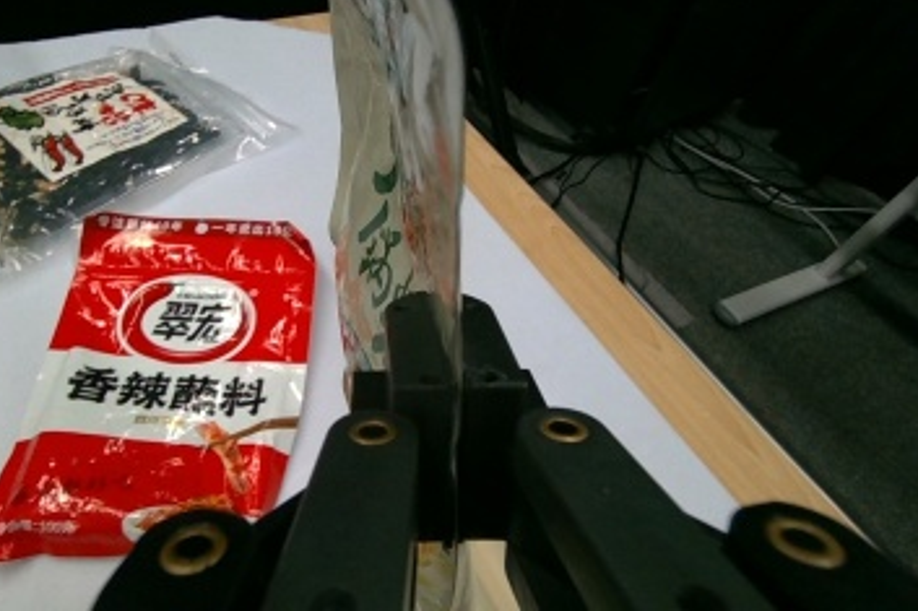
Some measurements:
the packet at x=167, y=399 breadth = 155 mm
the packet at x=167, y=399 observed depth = 325 mm
